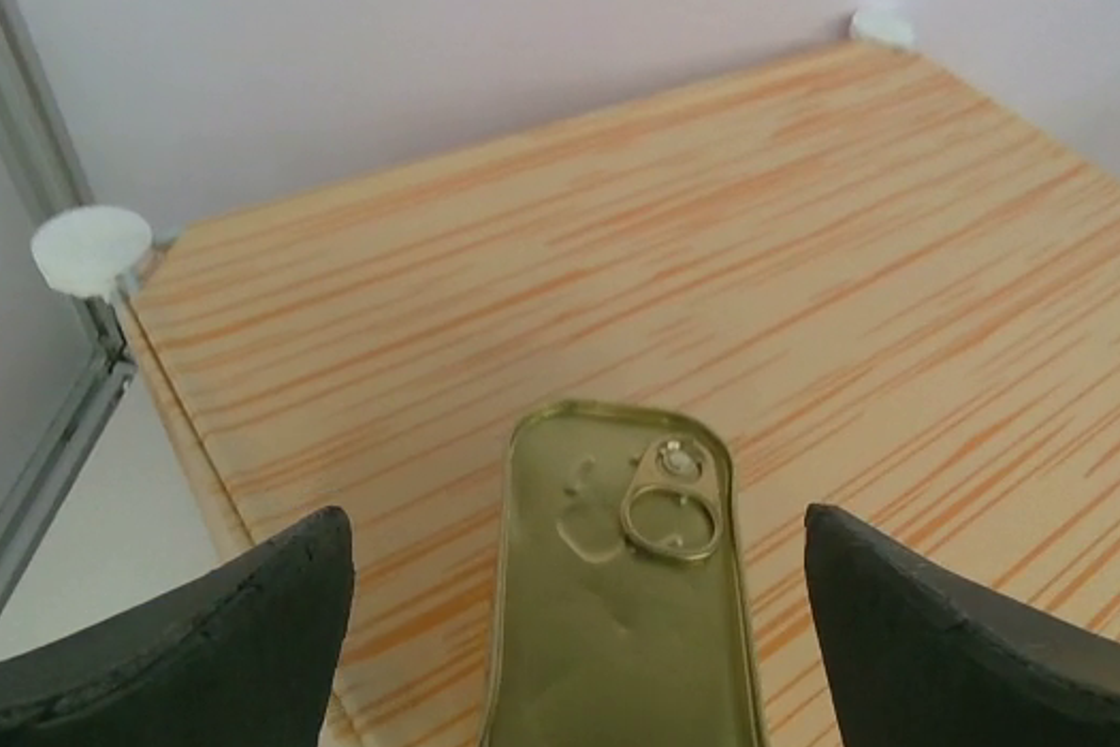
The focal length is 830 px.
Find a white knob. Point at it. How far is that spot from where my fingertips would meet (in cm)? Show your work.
Where the fingertips would meet: pixel (576, 530), depth ≈ 14.9 cm
White knob: pixel (92, 246), depth ≈ 27.0 cm
Forward = object depth - fingertip depth = 27.0 - 14.9 = 12.1 cm
Right of the fingertips ≈ -16.0 cm
Down from the fingertips ≈ -7.8 cm
Total distance = sqrt(forward^2 + right^2 + down^2) = sqrt(12.1^2 + (-16.0)^2 + (-7.8)^2) = 21.5 cm
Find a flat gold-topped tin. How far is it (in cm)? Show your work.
Position in the image: (626, 649)
Edge pixels: (490, 641), (751, 648)
Span in the image = sqrt((751 - 490)^2 + (648 - 641)^2) = 261 px
Real span ≈ 5.3 cm
Depth = focal length * real span / span in the image = 830 * 5.3 / 261 = 16.9 cm
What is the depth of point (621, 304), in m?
0.29
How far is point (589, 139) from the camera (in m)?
0.35
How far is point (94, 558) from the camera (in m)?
0.53
